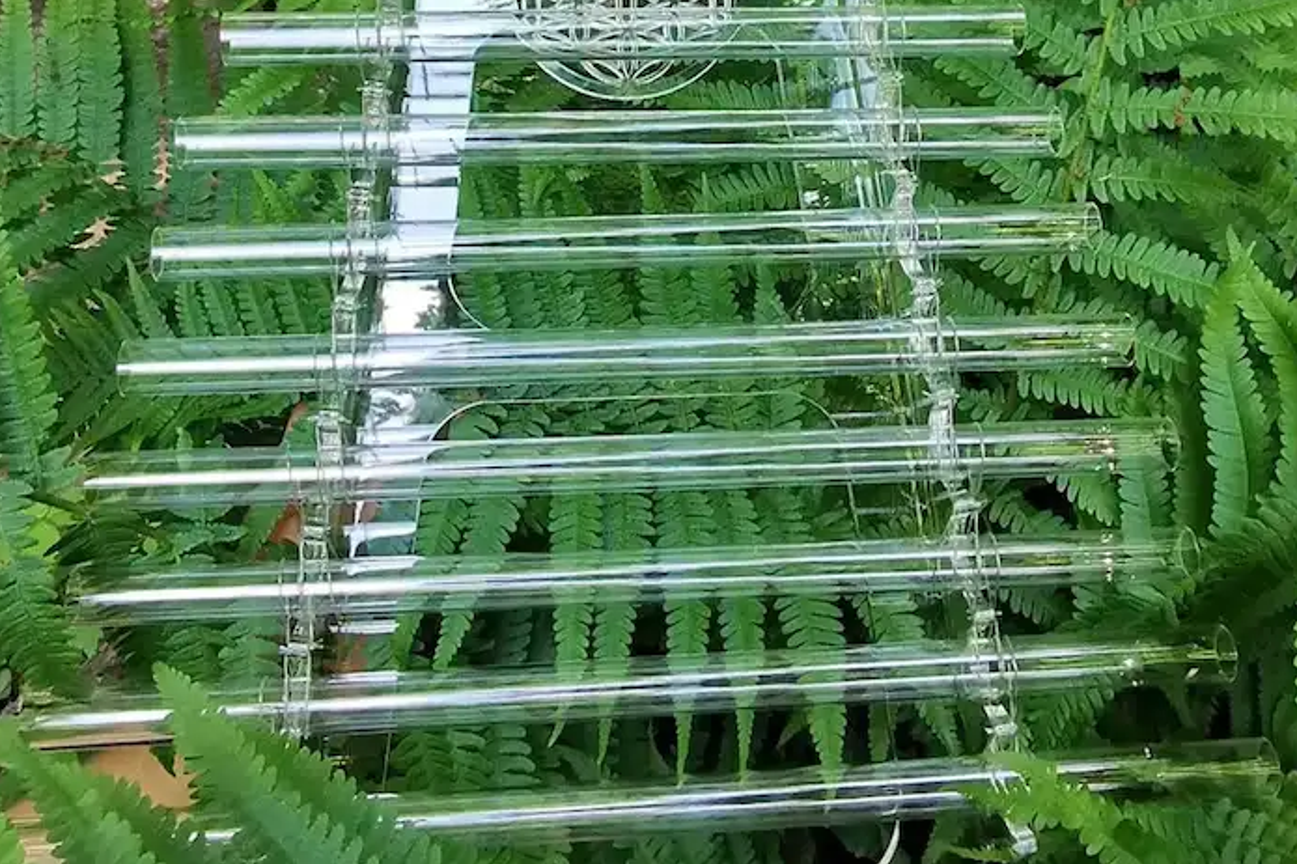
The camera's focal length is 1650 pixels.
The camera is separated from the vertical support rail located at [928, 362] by 65.4 centimetres.
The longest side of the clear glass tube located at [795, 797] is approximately 45.5 centimetres.
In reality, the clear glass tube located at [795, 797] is 1.7 centimetres wide.
